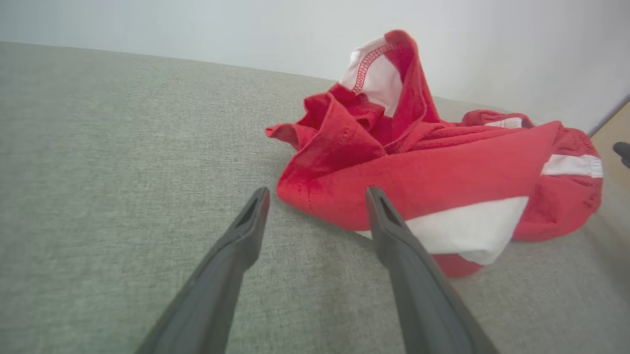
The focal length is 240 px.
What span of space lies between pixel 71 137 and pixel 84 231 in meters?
0.08

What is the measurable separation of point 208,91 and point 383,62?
16.5cm

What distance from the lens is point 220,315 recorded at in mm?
63

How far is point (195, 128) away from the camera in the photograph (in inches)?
7.02

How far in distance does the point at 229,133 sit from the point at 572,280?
11.26 inches

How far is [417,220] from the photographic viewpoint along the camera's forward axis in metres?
0.12

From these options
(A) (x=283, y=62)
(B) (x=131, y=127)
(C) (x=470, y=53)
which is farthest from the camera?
(C) (x=470, y=53)

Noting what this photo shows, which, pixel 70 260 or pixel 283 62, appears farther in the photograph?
pixel 283 62

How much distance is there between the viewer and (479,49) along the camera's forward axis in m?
0.58

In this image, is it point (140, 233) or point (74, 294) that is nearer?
point (74, 294)

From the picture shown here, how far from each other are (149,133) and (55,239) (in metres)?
0.09

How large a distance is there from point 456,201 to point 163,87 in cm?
25.1

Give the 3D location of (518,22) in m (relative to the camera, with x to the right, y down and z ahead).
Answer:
(0.492, -0.407, 0.555)

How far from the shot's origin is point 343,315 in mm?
116

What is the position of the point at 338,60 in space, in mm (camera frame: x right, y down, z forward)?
(47, -281, 520)

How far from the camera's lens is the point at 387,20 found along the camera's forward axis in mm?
489

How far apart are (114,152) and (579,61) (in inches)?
44.72

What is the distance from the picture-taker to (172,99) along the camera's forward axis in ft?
0.66

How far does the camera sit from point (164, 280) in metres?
0.10

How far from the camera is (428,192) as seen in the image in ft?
0.41

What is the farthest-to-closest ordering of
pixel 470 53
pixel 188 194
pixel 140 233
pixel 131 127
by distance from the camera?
1. pixel 470 53
2. pixel 131 127
3. pixel 188 194
4. pixel 140 233

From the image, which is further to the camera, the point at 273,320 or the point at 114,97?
the point at 114,97

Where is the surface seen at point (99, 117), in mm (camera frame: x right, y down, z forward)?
(-155, -50, 162)
